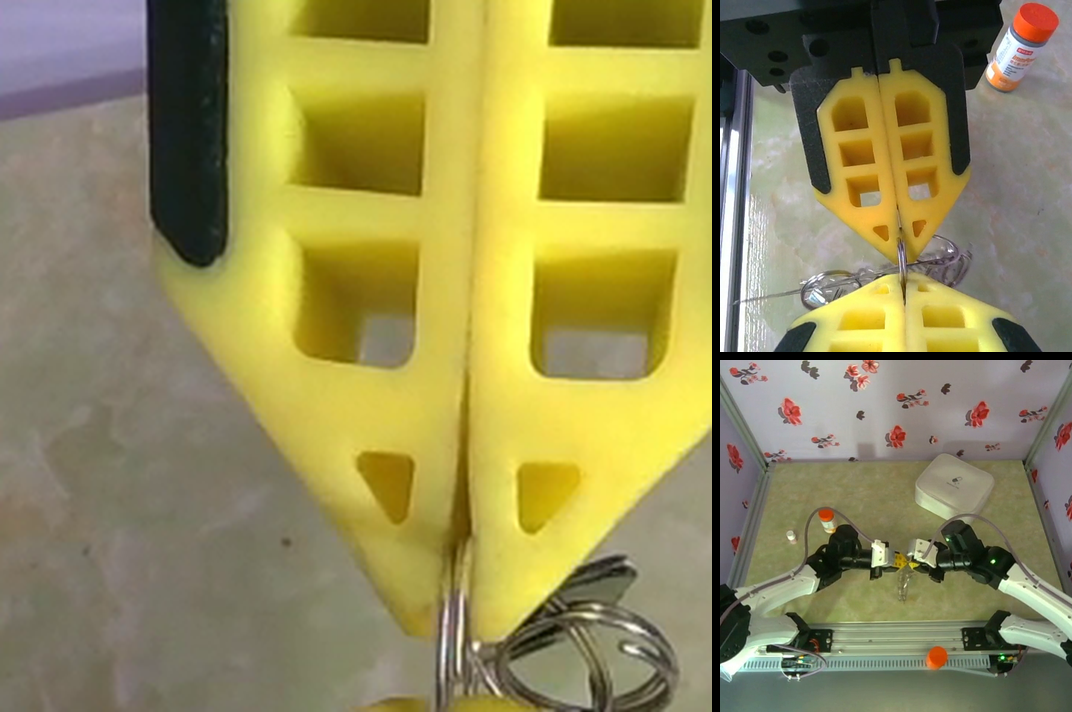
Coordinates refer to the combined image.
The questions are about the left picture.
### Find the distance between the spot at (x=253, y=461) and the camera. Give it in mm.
The z-distance from the camera to the spot at (x=253, y=461) is 415 millimeters.

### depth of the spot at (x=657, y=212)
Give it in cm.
The spot at (x=657, y=212) has a depth from the camera of 8.3 centimeters.

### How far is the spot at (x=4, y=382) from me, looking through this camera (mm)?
From the viewpoint of this photo, the spot at (x=4, y=382) is 485 millimeters away.

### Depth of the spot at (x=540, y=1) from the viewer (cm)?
The camera sees the spot at (x=540, y=1) at a depth of 8.1 centimeters.

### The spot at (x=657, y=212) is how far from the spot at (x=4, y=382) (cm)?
The spot at (x=657, y=212) lies at a distance from the spot at (x=4, y=382) of about 43.6 centimeters.

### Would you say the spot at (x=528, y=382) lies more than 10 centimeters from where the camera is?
no

